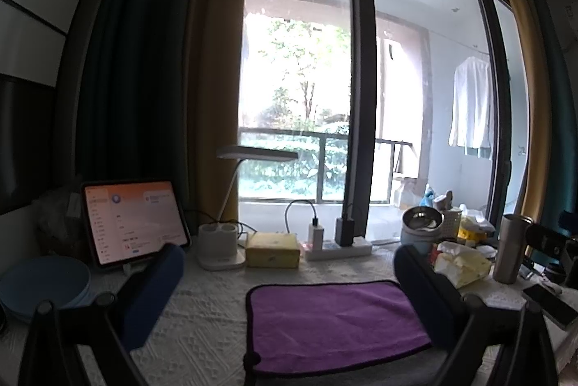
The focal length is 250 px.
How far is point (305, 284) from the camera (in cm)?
47.6
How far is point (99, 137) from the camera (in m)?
0.517
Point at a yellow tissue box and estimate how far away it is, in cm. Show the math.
Location: (267, 250)
Endpoints: (246, 249), (299, 251)
Size in pixels = √((299 − 246)² + (251 − 249)²) = 53 px
Real size ≈ 11.6 cm
Depth = focal length × real size / size in pixels = 250 × 11.6 / 53 = 54.7 cm
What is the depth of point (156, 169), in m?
0.578
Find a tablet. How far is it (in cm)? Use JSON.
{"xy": [130, 218], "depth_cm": 45.8}
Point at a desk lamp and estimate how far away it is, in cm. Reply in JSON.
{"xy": [219, 252], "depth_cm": 53.5}
